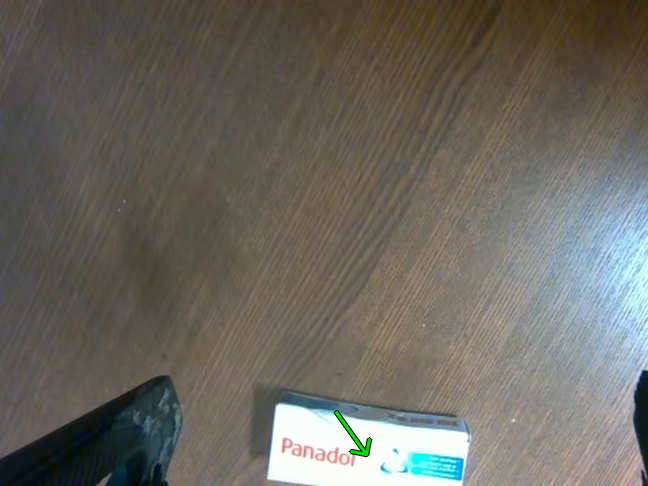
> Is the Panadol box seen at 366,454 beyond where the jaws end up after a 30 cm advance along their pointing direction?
no
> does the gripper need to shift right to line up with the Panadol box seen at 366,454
no
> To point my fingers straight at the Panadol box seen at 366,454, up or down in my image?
down
